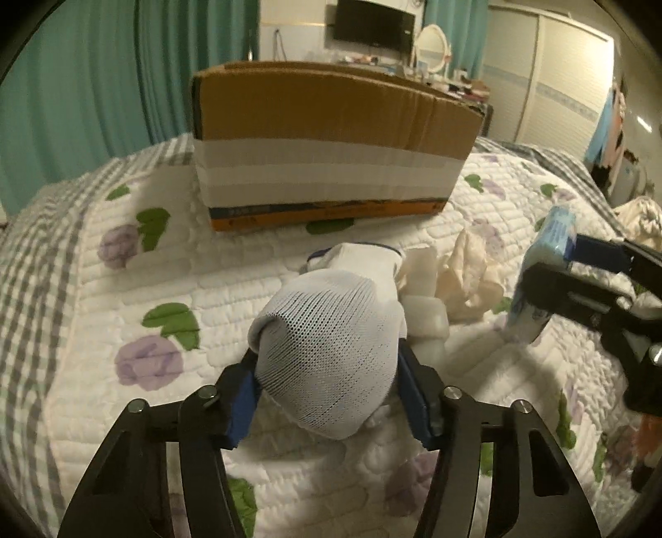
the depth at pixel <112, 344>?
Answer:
Approximately 103 mm.
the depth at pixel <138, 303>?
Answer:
Approximately 123 mm.
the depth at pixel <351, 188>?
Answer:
Approximately 152 mm.
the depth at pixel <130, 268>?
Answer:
Approximately 132 mm.
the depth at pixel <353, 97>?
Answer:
Approximately 104 mm.
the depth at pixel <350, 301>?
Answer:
Approximately 90 mm.
